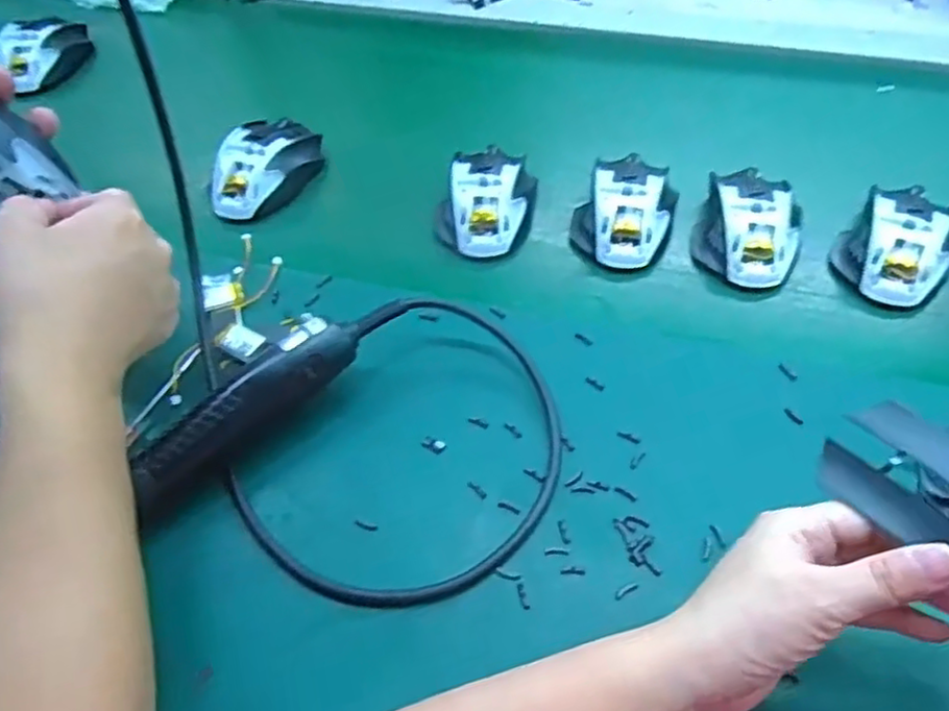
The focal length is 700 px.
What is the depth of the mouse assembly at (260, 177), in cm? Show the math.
Endpoints: (212, 167), (324, 167)
True size ~ 9.4 cm
Size in pixels = 324 - 212 = 112 px
Depth = focal length * true size / size in pixels = 700 * 9.4 / 112 = 58.8 cm
